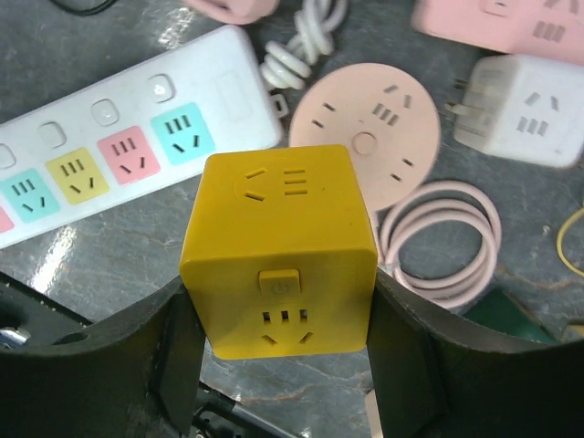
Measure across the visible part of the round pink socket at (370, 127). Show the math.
Actual size ≈ 9.7 cm
Opposite edges: (317, 82), (427, 174)
Size in the image = √((427 - 317)² + (174 - 82)²) = 143 px
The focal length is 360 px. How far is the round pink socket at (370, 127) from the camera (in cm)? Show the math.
Distance from the camera = focal length · actual size / size in the image = 360 · 9.7 / 143 = 24.4 cm
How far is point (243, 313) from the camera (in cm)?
11.9
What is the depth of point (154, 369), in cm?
8.6
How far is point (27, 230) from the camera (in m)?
0.266
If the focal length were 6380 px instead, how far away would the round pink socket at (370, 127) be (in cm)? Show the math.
Distance from the camera = focal length · actual size / size in the image = 6380 · 9.7 / 143 = 432.8 cm
